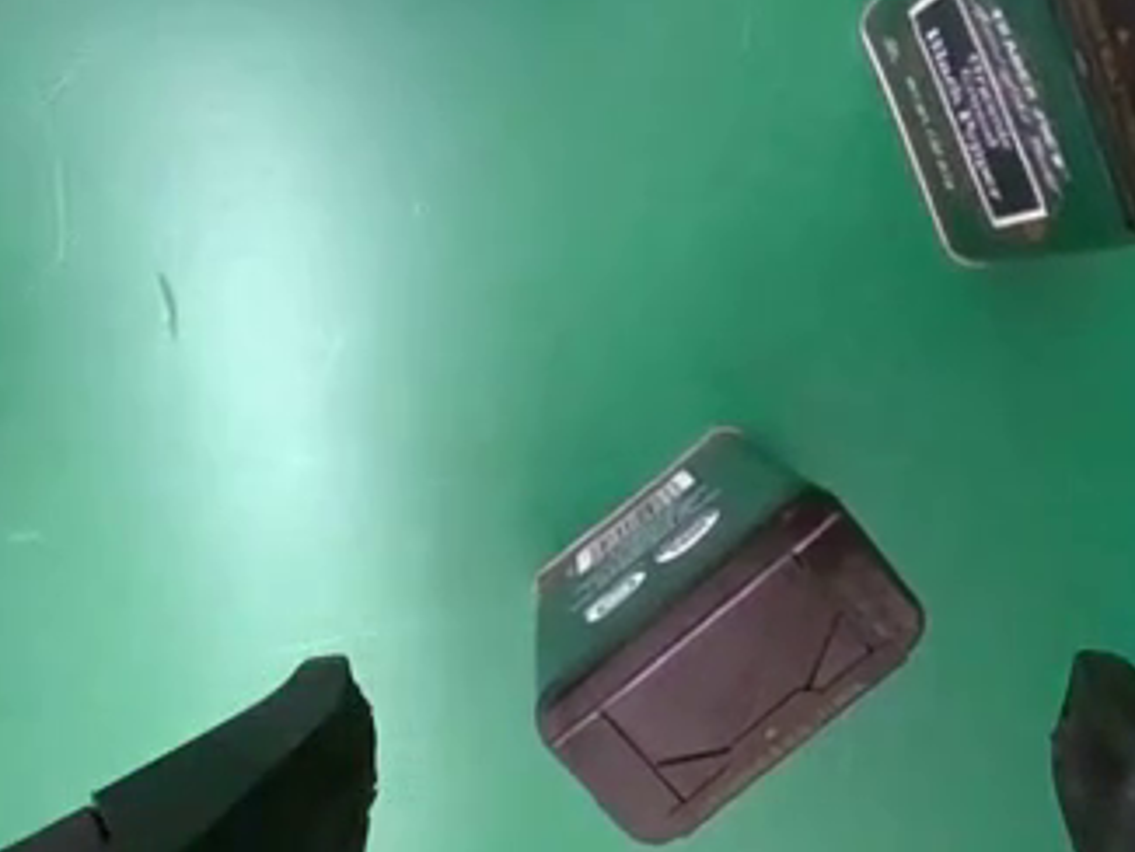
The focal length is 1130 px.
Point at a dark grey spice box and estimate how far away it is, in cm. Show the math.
Position in the image: (728, 630)
Edges: (551, 752), (849, 514)
Size in pixels = sqrt((849 - 551)**2 + (752 - 514)**2) = 381 px
Actual size ~ 5.7 cm
Distance from the camera = focal length * actual size / size in pixels = 1130 * 5.7 / 381 = 16.9 cm
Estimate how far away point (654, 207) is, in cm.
23.7
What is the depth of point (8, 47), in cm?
22.4
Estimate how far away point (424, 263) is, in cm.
23.6
